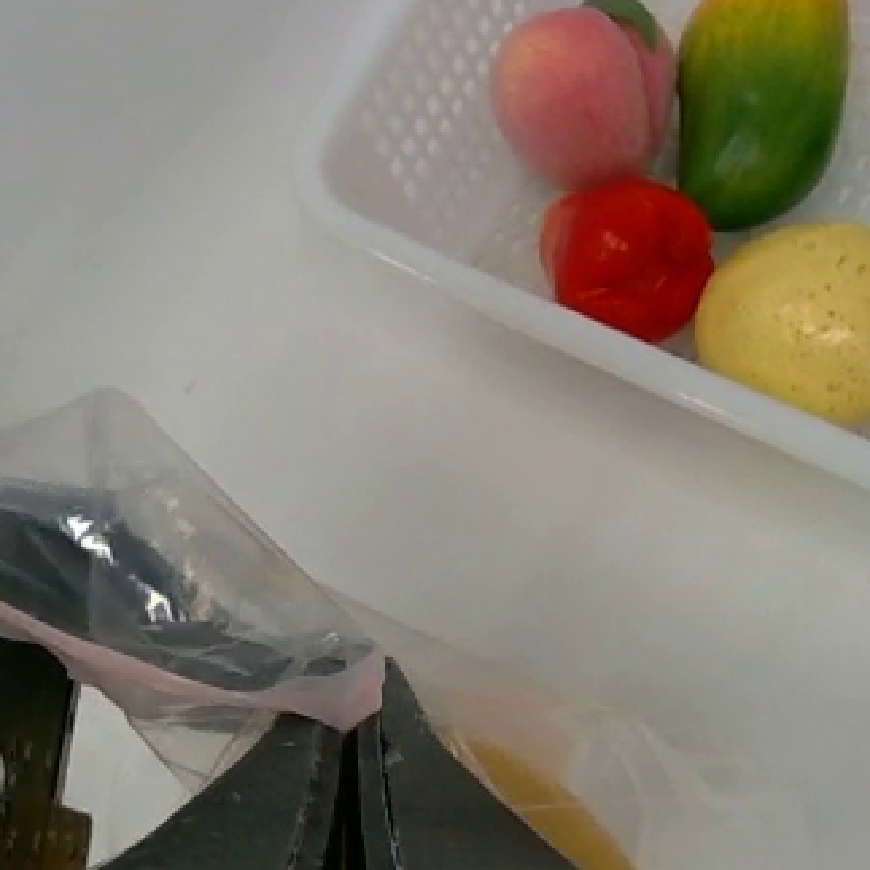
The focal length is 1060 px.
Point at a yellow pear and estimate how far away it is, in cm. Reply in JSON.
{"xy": [822, 316], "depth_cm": 34.9}
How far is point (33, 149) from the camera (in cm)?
55.2
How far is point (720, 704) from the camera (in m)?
0.40
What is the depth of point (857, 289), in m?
0.35
